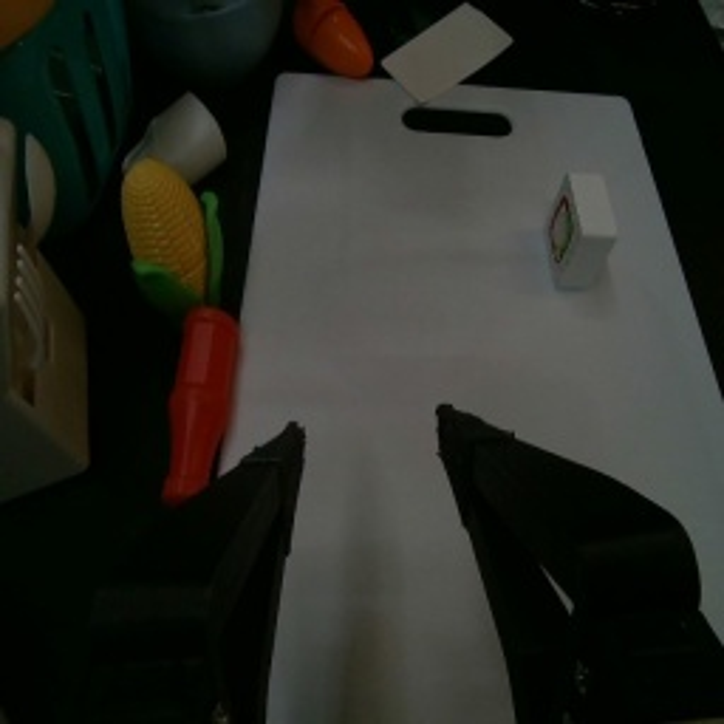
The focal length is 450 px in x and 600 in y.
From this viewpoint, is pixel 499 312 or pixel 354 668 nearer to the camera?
pixel 354 668

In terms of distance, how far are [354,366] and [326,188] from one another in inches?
3.83

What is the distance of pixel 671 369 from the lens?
0.242 m

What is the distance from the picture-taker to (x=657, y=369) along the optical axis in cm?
24.2

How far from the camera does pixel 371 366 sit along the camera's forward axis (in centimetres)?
23.9

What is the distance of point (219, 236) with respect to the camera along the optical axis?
0.783 feet

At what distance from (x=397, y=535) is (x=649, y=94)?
0.316m

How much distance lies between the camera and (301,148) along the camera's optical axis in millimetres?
294

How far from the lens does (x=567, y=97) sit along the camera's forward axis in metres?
0.321

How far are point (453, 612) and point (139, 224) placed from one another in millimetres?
200

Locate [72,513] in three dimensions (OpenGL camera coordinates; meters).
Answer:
(-0.139, -0.053, -0.209)

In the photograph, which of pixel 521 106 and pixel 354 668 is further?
pixel 521 106

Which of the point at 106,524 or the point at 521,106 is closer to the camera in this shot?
the point at 106,524

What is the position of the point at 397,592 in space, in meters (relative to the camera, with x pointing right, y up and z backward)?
(0.015, -0.076, -0.198)

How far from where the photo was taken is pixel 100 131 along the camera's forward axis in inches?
9.76

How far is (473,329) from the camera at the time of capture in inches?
9.79

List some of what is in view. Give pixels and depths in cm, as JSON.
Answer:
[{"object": "white board", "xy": [425, 312], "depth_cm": 25.2}]

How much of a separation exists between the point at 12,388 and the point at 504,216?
25.8 cm
